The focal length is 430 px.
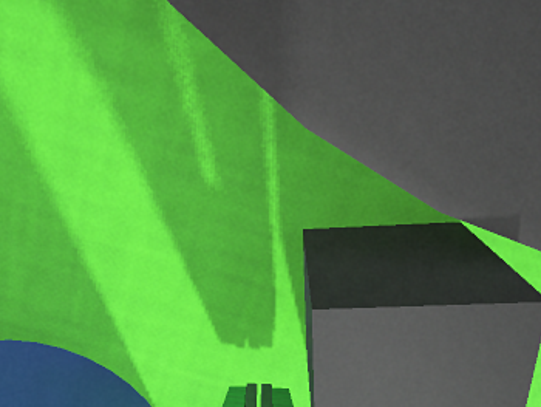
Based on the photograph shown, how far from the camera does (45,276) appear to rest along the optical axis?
0.09m

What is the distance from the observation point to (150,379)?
0.10 metres

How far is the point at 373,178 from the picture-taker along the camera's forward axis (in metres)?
0.08

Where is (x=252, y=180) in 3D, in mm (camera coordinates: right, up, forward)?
(-4, 4, 84)

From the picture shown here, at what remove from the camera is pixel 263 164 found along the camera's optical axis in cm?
8.3

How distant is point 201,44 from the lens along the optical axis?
0.08m

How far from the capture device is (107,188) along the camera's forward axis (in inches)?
3.36

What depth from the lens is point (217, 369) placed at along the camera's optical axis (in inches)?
3.84

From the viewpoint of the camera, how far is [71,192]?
3.37 inches

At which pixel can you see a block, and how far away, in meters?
(416, 348), 0.058 meters
